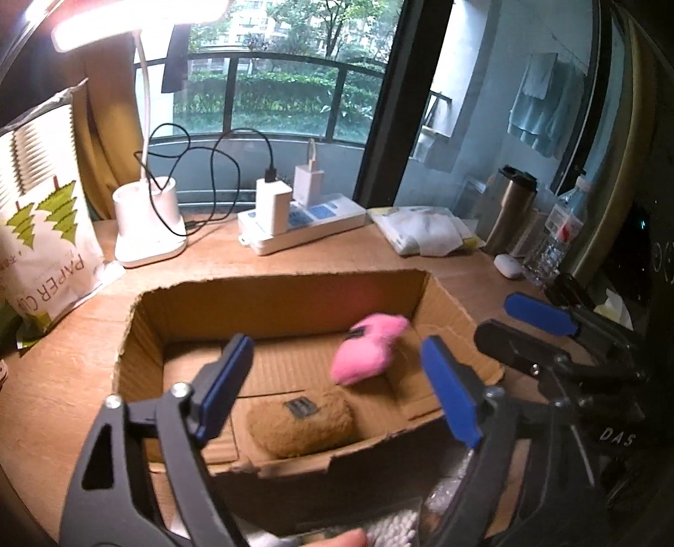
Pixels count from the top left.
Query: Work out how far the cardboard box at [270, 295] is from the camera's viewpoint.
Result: Around 0.199 m.
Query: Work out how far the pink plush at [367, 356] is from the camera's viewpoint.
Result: Around 0.189 m.
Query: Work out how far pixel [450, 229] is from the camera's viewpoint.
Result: Around 0.394 m.
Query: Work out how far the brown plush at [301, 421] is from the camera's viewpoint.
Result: Around 0.140 m.
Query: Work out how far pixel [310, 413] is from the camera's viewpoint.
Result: Around 0.147 m.
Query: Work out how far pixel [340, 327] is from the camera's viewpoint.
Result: Around 0.246 m.
